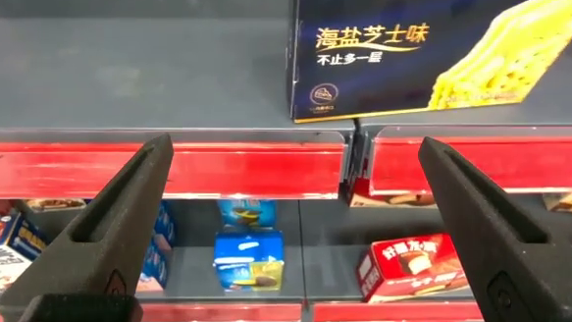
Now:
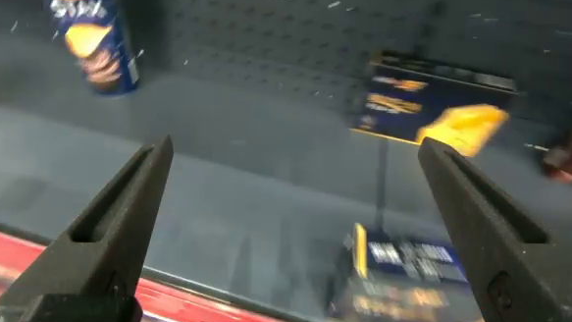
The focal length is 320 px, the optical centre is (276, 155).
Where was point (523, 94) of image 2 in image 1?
out of view
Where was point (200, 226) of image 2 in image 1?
[102, 76]
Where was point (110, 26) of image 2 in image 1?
out of view
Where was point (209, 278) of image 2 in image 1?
[123, 121]
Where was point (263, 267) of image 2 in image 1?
[196, 95]
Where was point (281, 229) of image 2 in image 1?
[212, 57]
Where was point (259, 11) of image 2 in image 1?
out of view
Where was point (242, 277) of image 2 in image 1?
[170, 110]
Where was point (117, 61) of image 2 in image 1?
out of view
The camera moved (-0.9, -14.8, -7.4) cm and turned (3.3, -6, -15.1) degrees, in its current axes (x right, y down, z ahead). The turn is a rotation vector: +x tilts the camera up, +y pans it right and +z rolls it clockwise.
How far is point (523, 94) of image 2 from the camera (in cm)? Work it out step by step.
Same point in image 1: out of view, so can't triangulate
Depth by eye ≈ 40.5 cm
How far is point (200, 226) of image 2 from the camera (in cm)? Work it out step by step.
Same point in image 1: (102, 76)
Lens distortion: small
Corrected for the turn = (102, 76) rotated by (-3.3, 6, 15.1) degrees = (167, 63)
Disparity in y = 63 − 226 = -163 px
Pixels from centre = 63 − 155 = -92 px
Depth = (focal length × move down − pixels from centre × move ahead) ÷ disparity = (320 × (-14.8) − (-92) × (-7.4)) ÷ (-163) = (-4736 − 680.8) ÷ (-163) = -5416.8 ÷ (-163) = 33.2 cm
